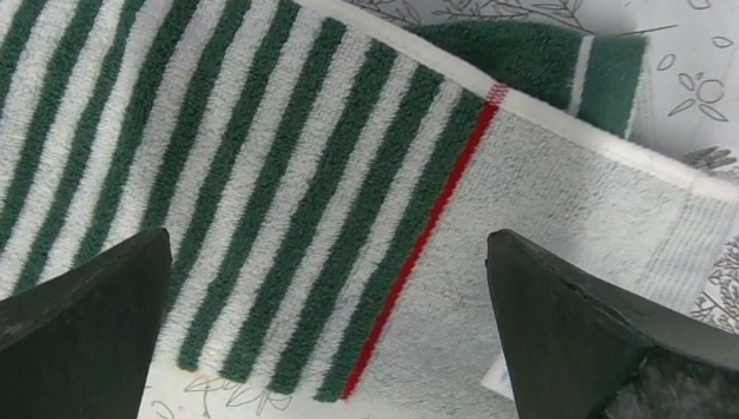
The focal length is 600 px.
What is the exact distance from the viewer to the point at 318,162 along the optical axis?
19.4 cm

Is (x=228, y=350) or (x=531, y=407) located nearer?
(x=531, y=407)

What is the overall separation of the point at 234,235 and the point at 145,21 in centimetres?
7.6

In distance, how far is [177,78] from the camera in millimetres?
187

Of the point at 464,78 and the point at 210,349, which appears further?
the point at 210,349

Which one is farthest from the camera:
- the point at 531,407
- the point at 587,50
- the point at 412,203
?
the point at 412,203

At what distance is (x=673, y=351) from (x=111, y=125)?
0.576 ft

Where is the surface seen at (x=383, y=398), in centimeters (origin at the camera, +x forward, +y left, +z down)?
(22.0, -0.4, 6.7)

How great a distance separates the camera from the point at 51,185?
0.656 ft

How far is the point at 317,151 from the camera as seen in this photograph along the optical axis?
0.192m

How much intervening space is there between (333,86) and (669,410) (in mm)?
136

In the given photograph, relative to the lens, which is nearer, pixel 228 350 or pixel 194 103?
pixel 194 103

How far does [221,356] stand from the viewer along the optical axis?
0.212m

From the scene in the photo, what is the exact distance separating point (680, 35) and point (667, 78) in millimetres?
14

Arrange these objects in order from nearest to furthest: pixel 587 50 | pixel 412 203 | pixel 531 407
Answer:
pixel 531 407 < pixel 587 50 < pixel 412 203

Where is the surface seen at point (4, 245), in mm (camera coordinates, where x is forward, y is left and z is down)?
(203, 129, 13)

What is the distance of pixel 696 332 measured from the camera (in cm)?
8.8

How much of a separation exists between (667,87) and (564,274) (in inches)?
4.77

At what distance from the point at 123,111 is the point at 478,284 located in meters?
0.132

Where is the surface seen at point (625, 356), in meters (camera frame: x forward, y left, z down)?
(0.083, -0.034, 0.019)

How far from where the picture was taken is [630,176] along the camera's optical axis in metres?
0.187

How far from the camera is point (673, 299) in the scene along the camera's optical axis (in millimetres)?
216

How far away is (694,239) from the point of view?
0.668 ft
